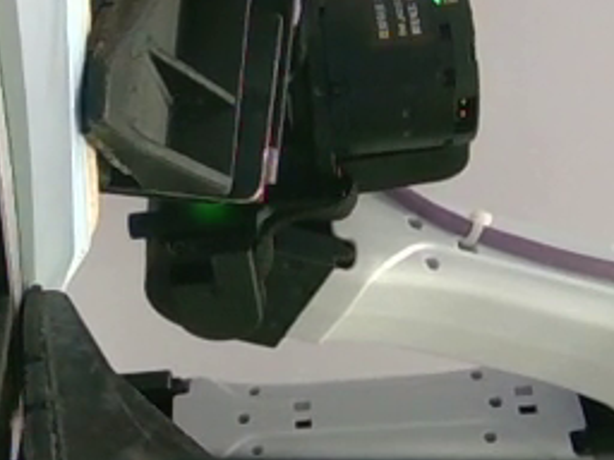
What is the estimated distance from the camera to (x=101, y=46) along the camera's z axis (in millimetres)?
192

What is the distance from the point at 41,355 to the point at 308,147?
270 mm

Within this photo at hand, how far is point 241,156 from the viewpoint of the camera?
10.49 inches

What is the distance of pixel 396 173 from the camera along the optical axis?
1.238 ft

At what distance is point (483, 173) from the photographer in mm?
845

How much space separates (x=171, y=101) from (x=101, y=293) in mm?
657

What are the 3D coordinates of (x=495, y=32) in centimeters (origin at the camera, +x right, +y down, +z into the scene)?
(12.9, -14.3, 79.5)

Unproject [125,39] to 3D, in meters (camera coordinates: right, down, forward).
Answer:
(-0.035, -0.037, 0.200)

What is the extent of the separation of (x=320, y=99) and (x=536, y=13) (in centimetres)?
47.9

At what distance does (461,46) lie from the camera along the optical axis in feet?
1.145

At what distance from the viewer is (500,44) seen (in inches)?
31.49

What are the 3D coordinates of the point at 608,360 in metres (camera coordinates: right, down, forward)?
(0.116, 0.052, 0.468)

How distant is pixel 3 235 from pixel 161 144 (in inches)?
4.34

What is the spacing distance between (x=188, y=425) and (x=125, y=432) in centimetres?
47.8

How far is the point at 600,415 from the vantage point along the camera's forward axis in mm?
514

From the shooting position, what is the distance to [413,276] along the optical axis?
423 millimetres

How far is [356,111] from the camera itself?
0.352m
